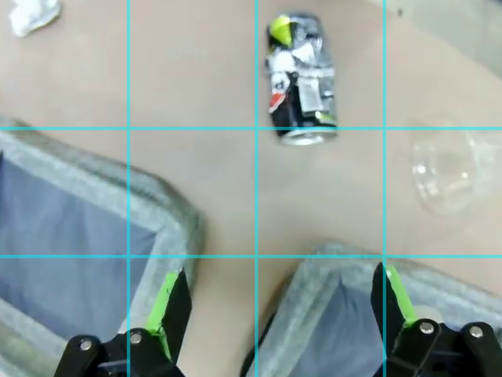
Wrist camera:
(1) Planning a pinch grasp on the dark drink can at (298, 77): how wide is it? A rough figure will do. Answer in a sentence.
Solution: Measured across, the dark drink can at (298, 77) comes to 54 mm.
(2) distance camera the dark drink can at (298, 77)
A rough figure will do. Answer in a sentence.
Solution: The distance from the camera to the dark drink can at (298, 77) is 266 mm.
